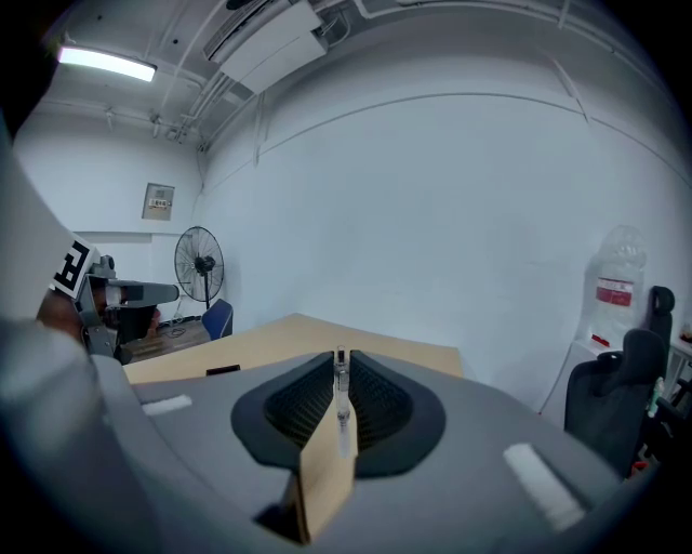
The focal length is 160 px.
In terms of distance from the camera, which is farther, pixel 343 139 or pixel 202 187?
pixel 202 187

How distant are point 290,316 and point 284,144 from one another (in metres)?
1.331

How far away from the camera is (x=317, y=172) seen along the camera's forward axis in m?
0.952

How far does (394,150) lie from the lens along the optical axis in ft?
2.380

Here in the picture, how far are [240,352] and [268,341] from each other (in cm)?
14.0

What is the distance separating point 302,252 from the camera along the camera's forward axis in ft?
3.397

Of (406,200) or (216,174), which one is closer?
(406,200)

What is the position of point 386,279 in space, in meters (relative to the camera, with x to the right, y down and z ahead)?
(0.214, 0.037, 0.795)

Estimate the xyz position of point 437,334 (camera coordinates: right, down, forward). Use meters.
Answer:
(0.447, 0.298, 0.689)

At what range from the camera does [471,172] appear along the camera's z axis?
0.567m

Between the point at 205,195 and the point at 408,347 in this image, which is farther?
the point at 205,195

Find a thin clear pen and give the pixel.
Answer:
(343,369)

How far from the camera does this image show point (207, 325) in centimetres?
97.2

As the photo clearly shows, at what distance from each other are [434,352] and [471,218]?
2.011ft

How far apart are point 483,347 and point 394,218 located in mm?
761

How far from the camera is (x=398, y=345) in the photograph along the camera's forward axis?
0.693 meters

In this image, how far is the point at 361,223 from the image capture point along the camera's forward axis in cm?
83.9

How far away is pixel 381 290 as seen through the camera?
81.0 centimetres
